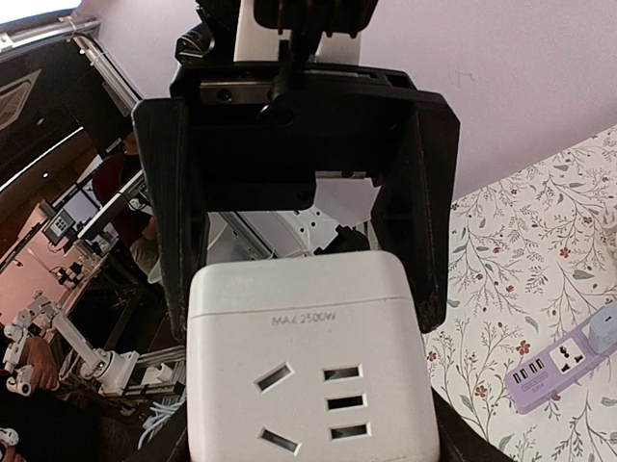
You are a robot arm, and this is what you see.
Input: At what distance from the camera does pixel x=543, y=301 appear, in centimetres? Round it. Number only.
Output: 36
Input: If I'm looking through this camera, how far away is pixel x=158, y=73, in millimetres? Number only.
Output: 567
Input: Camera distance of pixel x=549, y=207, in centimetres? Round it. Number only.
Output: 45
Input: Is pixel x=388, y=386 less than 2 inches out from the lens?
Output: No.
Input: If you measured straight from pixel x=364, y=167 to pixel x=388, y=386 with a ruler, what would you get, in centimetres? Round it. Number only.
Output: 11
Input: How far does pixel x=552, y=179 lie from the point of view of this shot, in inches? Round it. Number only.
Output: 19
